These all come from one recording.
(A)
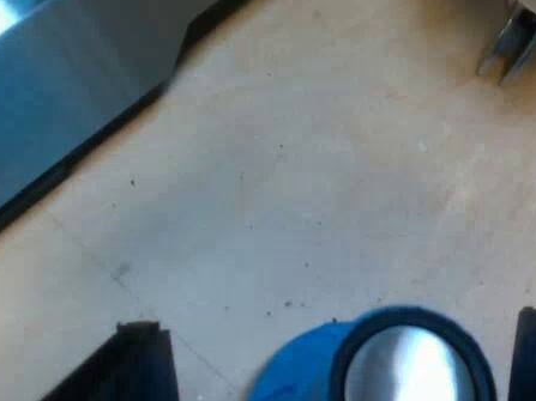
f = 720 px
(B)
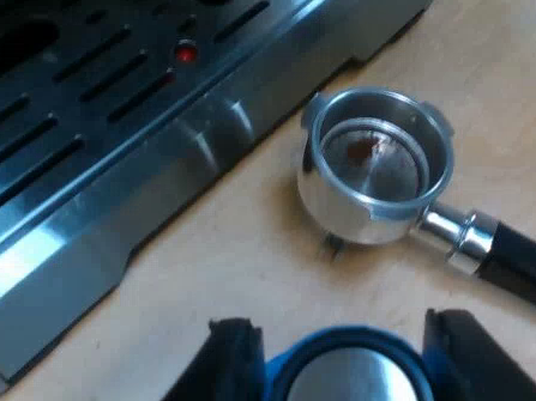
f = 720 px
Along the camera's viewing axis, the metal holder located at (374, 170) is 30 cm out.
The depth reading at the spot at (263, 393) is 11 cm.
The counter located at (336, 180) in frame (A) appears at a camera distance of 19 cm.
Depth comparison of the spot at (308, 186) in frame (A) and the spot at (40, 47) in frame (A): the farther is the spot at (308, 186) in frame (A).
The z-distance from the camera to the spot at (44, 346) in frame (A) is 17 cm.
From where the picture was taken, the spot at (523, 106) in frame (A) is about 20 cm away.
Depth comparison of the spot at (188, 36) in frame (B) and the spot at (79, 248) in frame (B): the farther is the spot at (188, 36) in frame (B).
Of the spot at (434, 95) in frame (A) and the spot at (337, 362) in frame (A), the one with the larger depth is the spot at (434, 95) in frame (A).
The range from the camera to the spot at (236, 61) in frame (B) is 32 cm.
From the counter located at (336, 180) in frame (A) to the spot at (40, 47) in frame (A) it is 8 cm.
